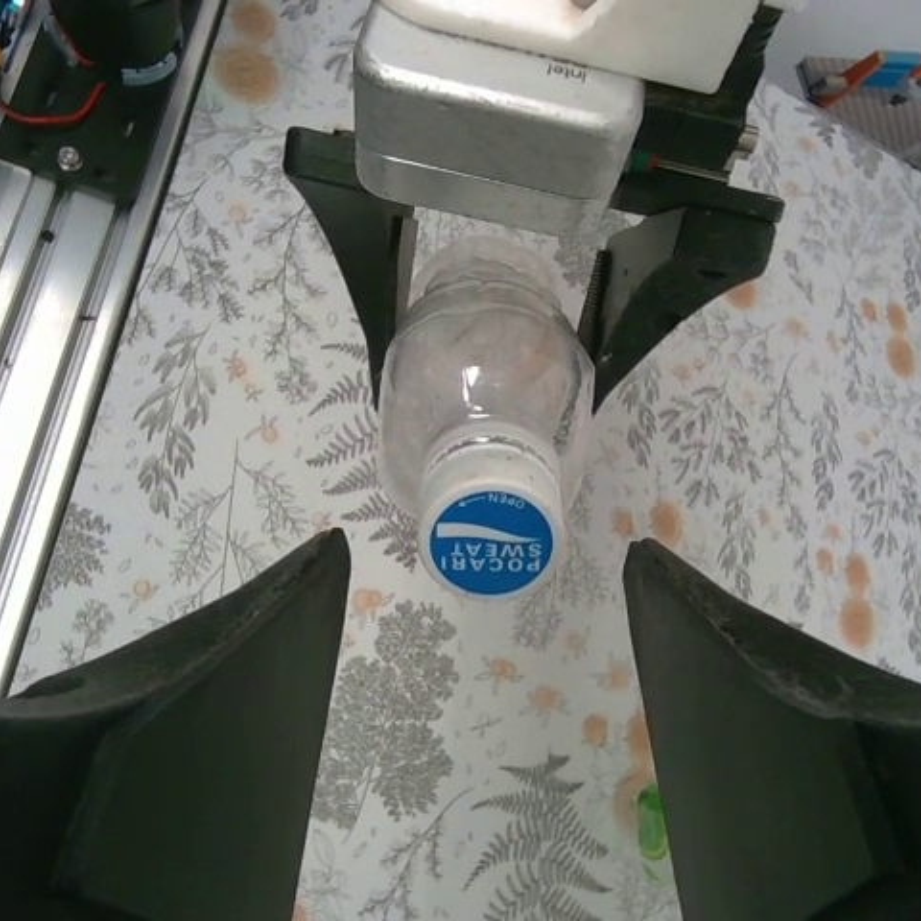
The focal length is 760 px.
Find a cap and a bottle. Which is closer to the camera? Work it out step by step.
Cap: pixel (492, 538), depth: about 15.4 cm
Bottle: pixel (486, 369), depth: about 17.9 cm
Comparison: 15.4 < 17.9
Closer: cap
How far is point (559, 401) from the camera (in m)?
0.187
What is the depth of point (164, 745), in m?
0.068
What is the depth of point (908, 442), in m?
0.690
